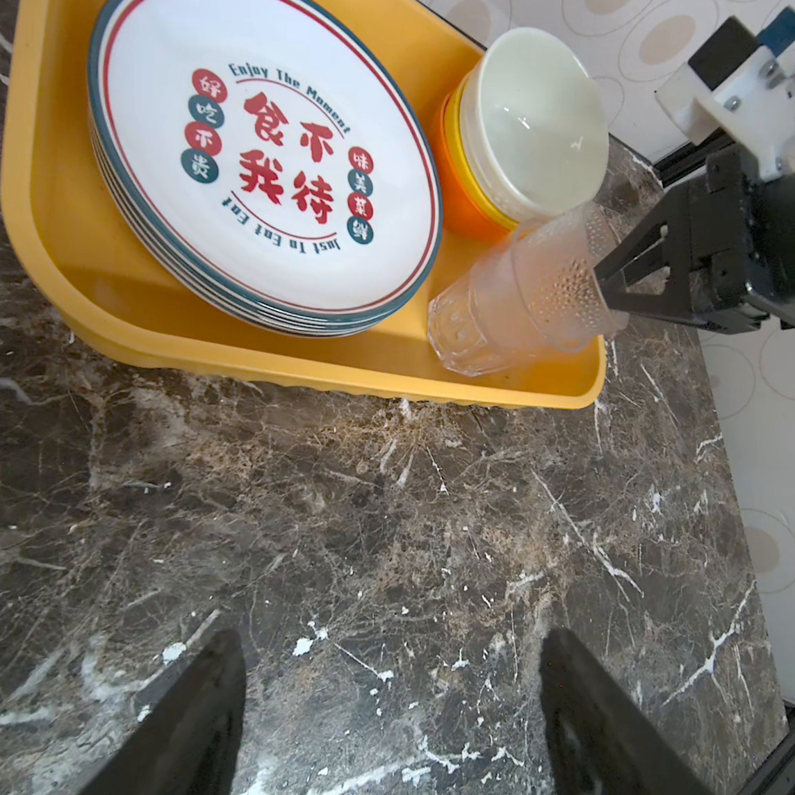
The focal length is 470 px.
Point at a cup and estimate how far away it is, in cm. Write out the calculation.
Position in the image: (520, 130)
Opposite edges: (432, 147), (603, 116)
Apparent size = √((603 − 432)² + (147 − 116)²) = 174 px
Actual size ≈ 12.8 cm
Depth = focal length × actual size ÷ apparent size = 470 × 12.8 ÷ 174 = 34.6 cm
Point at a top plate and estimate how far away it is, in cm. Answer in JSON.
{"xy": [261, 136], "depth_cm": 26.6}
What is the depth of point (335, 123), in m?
0.30
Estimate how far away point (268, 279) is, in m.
0.24
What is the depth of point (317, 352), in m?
0.28
